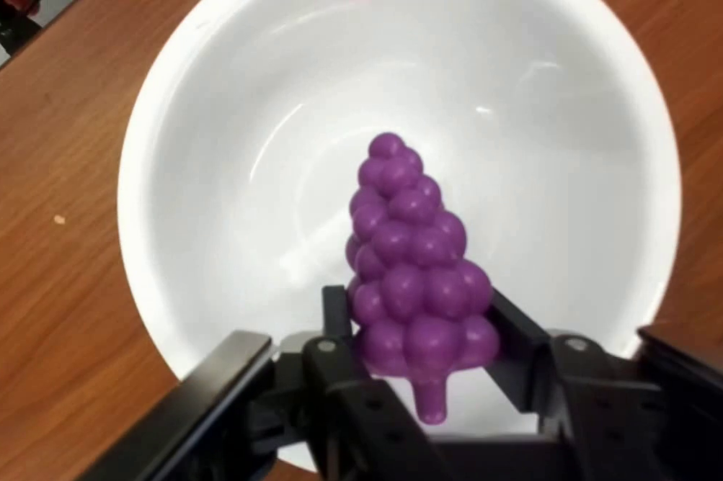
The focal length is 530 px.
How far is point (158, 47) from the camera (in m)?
0.252
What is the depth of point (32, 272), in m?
0.266
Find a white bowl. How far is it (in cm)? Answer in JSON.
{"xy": [210, 186], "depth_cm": 24.3}
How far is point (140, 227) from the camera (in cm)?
20.8
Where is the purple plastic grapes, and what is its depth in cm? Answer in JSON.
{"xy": [416, 251], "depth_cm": 13.8}
